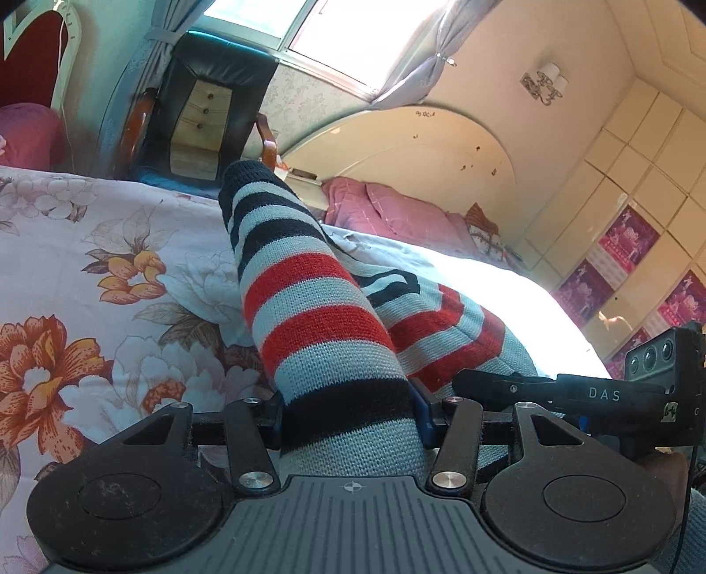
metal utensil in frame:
No
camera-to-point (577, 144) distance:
2.05 metres
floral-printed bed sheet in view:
Yes
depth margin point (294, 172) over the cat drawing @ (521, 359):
No cat drawing in view
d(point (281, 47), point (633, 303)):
3.01 metres
